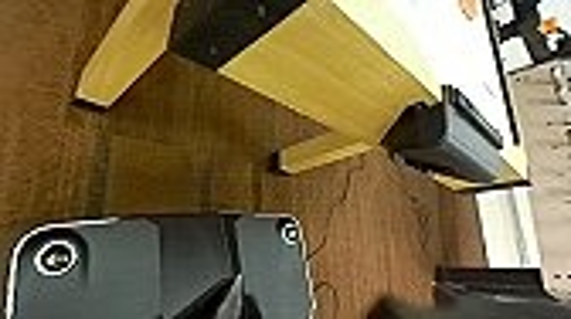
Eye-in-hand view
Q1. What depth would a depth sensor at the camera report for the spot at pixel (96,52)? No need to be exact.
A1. ~0.69 m

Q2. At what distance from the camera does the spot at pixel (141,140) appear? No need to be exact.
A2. ~0.91 m

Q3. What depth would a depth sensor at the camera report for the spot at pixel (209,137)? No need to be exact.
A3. ~1.07 m

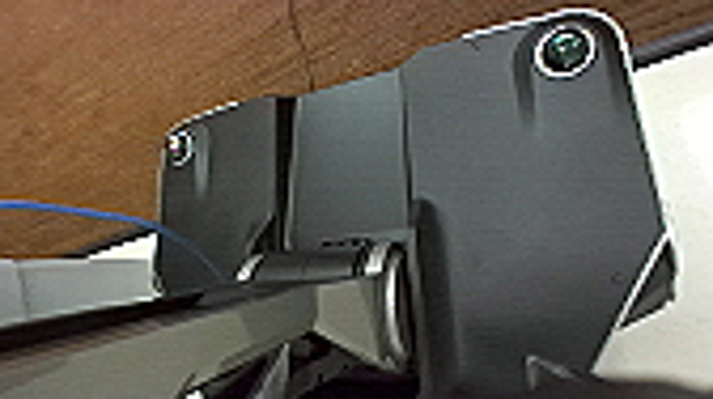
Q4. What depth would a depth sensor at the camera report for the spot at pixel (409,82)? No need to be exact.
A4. ~0.46 m

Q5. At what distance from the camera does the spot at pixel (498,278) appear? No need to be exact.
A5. ~0.39 m

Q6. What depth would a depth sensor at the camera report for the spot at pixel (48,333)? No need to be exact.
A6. ~0.19 m

